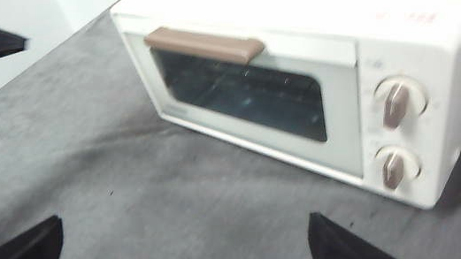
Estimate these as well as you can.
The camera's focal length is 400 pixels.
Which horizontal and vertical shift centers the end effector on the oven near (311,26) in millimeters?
right: 99, up: 35
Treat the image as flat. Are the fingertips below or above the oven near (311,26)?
below
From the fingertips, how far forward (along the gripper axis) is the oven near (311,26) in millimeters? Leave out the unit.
221
